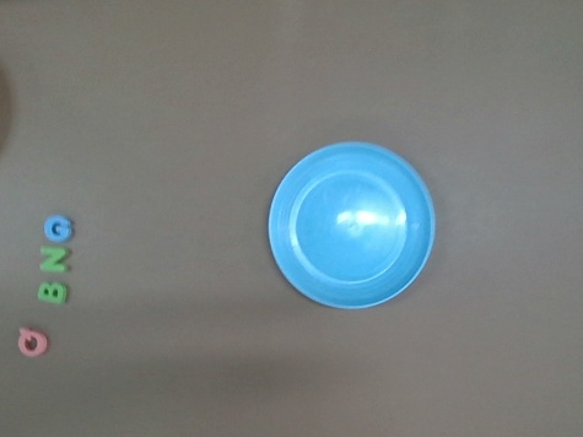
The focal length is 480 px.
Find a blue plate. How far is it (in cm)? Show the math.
Location: (352, 221)
Edge pixels: (269, 225), (433, 225)
Size in pixels = 433 − 269 = 164 px
Real size ≈ 19.8 cm
Distance = focal length × real size ÷ size in pixels = 480 × 19.8 ÷ 164 = 58.0 cm
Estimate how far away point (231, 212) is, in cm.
59.4
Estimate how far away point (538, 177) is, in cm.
58.5
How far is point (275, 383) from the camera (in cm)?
60.5
